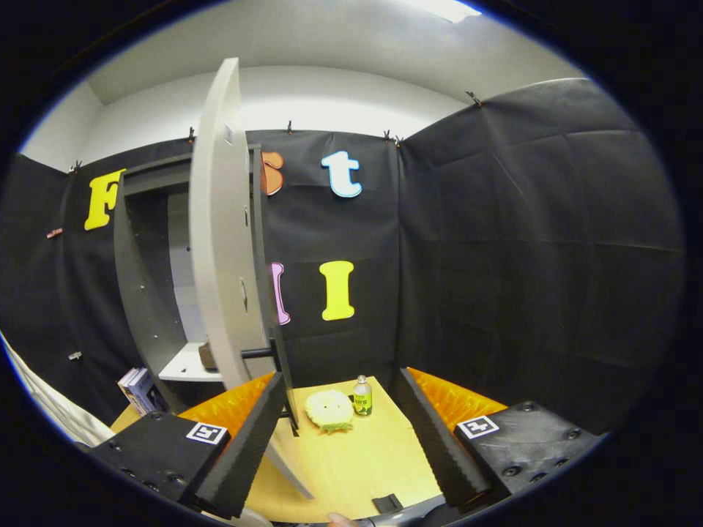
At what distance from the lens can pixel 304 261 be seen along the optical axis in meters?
1.00

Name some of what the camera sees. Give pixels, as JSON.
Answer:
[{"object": "ceiling fixture", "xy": [445, 7]}, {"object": "cabinet door", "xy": [222, 219]}]

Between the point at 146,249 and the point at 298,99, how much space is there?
43.67 inches

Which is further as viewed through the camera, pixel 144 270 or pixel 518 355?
pixel 518 355

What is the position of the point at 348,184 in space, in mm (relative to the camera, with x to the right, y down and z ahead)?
(-12, -413, 1045)

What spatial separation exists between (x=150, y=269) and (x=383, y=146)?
3.935 feet

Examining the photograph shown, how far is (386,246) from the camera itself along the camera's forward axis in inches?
44.03

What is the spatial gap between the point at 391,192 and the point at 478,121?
1.949ft

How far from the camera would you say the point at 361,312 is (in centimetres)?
109.5

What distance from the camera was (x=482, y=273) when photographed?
732 millimetres

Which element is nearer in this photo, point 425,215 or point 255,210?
point 255,210

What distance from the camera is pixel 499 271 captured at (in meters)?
0.67

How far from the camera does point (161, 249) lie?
0.58m

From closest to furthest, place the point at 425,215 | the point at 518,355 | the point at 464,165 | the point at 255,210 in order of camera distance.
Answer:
the point at 255,210, the point at 518,355, the point at 464,165, the point at 425,215

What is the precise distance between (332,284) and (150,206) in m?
0.80

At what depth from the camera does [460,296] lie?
82.5 cm

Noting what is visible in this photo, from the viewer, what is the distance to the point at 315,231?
1.01 meters

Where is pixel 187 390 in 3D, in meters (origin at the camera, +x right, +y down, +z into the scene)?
(-0.527, 0.467, 0.533)
